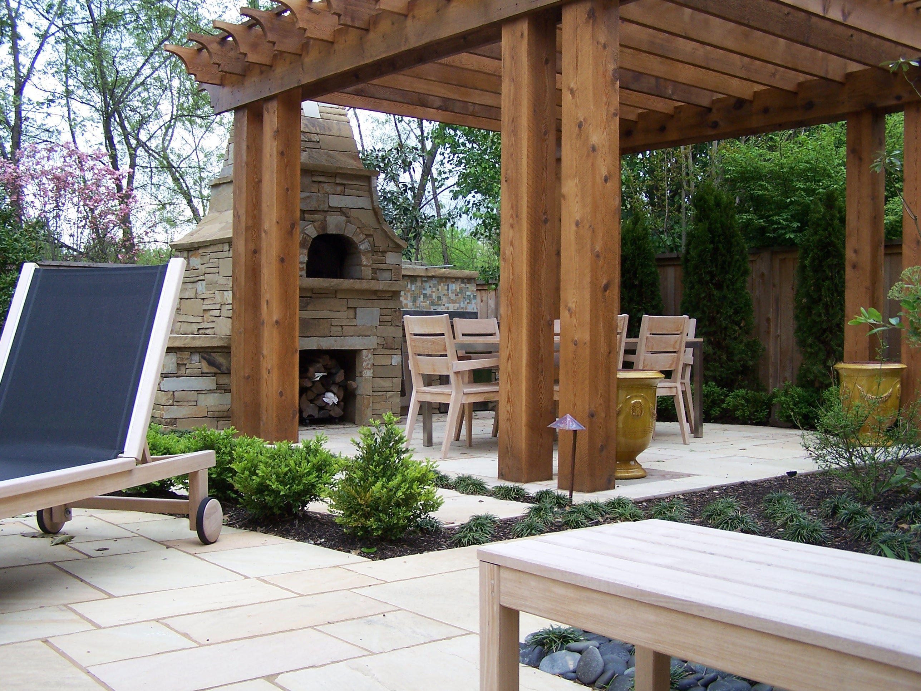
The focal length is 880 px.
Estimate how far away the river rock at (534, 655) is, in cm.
228.3
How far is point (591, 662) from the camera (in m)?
2.150
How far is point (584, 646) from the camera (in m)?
2.289
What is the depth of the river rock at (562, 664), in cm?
221.5
